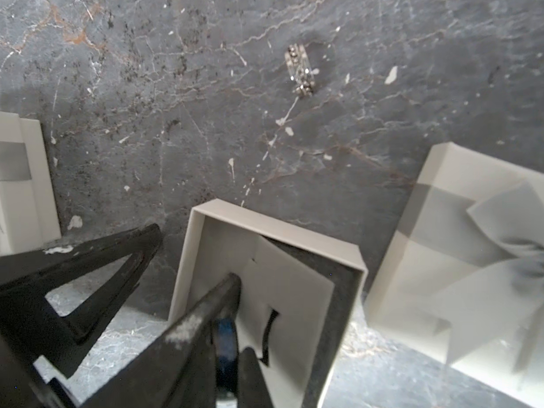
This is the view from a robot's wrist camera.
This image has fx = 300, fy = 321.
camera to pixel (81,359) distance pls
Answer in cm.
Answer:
13.6 cm.
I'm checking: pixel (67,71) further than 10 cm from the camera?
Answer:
Yes.
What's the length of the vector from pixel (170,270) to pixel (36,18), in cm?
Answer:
16.6 cm.
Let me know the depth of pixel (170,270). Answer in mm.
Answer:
165 mm.
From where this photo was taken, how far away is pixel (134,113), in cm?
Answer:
15.7 cm.
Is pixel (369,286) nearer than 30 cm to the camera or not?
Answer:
Yes.
